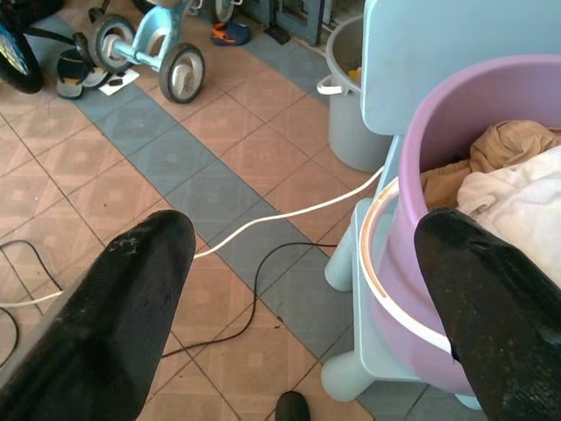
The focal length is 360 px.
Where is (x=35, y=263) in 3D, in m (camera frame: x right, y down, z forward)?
(-0.618, 0.128, 0.869)

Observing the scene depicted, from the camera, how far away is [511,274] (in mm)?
64

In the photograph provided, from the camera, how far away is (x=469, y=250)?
2.89 inches

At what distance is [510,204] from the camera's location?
0.303 metres

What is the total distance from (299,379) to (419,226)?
744 millimetres

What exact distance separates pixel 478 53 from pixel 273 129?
0.733 meters

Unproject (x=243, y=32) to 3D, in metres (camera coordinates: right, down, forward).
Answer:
(-0.142, -0.615, 1.205)

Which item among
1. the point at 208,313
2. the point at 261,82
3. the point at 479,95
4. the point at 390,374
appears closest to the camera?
the point at 479,95

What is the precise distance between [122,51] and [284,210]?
28.23 inches

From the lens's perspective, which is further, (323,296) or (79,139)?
(79,139)

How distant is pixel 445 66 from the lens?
0.378m

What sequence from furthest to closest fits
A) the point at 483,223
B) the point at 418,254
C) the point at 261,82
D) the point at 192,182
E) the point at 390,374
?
the point at 261,82, the point at 192,182, the point at 390,374, the point at 483,223, the point at 418,254

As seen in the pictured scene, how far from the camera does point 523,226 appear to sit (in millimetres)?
296

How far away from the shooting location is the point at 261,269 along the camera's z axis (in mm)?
869

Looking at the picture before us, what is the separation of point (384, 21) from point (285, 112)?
755mm

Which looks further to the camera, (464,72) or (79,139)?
(79,139)

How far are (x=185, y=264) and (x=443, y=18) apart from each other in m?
0.366

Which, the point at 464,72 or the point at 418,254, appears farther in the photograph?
the point at 464,72

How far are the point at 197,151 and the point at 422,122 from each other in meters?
0.816

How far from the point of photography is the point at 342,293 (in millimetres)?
840

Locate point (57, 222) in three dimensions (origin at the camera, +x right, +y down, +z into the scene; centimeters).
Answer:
(-59.5, 2.8, 91.9)

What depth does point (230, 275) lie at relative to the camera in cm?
86.2

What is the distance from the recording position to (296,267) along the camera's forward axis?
870mm
